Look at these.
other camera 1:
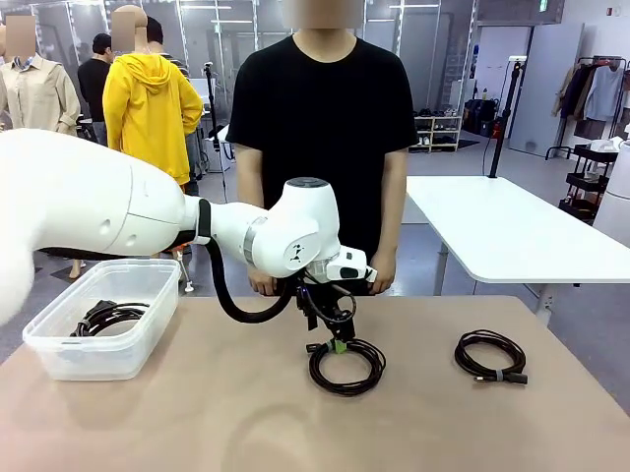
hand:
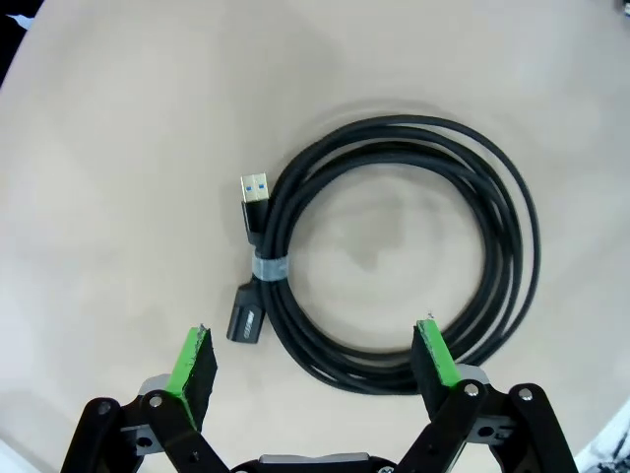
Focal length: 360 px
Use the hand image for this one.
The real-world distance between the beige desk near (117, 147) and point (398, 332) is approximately 192 mm.
